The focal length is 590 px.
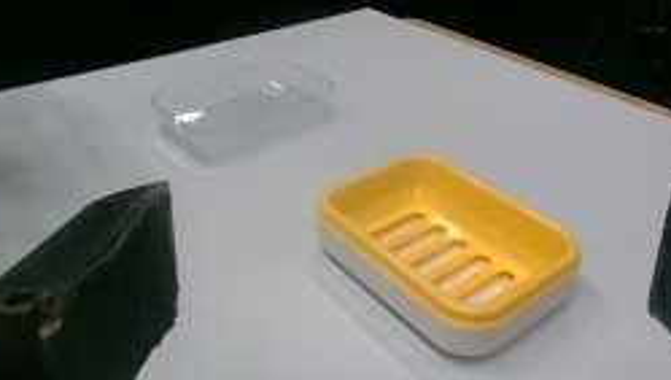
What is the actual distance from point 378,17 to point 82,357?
0.72 metres

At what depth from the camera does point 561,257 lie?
11.40 inches

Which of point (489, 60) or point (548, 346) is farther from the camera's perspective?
point (489, 60)

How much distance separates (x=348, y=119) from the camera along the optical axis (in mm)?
500

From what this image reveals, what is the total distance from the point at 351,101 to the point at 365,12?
0.27 m

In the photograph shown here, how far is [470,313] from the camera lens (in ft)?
0.85

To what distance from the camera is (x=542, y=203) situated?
39.1cm

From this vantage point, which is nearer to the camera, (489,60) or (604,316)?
(604,316)

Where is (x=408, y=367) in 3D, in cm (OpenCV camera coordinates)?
(3.5, 8.5, 27.8)

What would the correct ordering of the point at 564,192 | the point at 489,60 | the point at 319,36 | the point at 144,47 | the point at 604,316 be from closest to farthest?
1. the point at 604,316
2. the point at 564,192
3. the point at 489,60
4. the point at 319,36
5. the point at 144,47

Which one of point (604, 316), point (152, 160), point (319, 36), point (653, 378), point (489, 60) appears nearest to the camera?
point (653, 378)

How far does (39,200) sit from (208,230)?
12.5 cm

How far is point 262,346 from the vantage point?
29.1 centimetres

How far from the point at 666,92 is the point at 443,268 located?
2.09 metres

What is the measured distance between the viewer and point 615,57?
1.84m

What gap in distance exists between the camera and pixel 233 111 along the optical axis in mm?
513

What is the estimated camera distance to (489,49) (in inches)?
25.21

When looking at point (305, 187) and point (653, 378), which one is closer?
point (653, 378)

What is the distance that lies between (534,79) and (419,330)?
1.177 feet

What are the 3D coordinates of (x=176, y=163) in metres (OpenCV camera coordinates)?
(-0.118, -0.020, 0.442)

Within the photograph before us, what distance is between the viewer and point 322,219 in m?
0.33

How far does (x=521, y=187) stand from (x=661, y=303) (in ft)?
1.10

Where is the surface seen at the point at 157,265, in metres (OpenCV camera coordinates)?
(-0.024, 0.010, 0.079)
